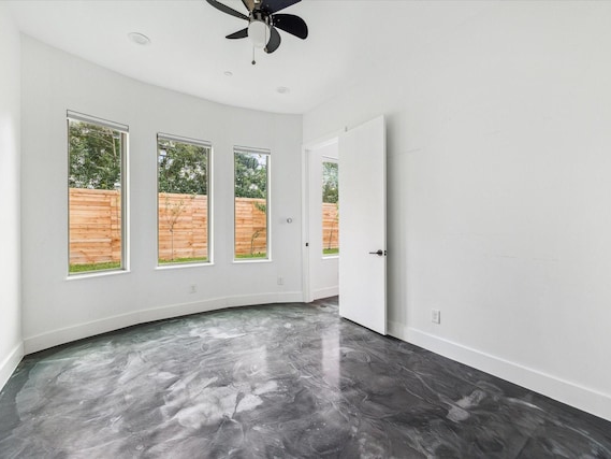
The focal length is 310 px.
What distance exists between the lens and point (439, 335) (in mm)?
2892

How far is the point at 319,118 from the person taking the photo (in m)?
4.44

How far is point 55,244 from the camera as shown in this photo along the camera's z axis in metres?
3.06

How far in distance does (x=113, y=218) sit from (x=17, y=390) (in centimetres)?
189

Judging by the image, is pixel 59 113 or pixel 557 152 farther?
pixel 59 113

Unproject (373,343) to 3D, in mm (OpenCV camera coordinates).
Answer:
(691, 1166, 3147)

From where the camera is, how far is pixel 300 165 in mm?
4785

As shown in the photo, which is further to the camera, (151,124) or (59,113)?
(151,124)

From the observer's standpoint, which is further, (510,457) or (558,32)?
(558,32)

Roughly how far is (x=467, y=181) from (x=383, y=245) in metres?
1.03

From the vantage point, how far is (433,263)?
2949 mm

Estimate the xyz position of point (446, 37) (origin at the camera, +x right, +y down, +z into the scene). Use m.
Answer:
(1.28, -1.75, 2.81)

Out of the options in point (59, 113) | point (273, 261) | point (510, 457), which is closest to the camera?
point (510, 457)

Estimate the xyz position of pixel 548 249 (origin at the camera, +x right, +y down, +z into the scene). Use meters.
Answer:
(1.72, 0.15, 2.19)

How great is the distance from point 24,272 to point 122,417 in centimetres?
190

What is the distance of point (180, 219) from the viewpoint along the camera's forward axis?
4.12 meters

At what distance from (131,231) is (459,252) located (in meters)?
3.57

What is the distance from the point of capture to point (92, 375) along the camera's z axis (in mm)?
2468

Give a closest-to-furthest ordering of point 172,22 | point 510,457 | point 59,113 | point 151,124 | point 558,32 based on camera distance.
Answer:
point 510,457 < point 558,32 < point 172,22 < point 59,113 < point 151,124

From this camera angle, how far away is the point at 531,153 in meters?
2.27

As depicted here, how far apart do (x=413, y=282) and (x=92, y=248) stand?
3.52 metres

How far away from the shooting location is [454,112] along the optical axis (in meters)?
2.75

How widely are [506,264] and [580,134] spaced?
3.30 feet
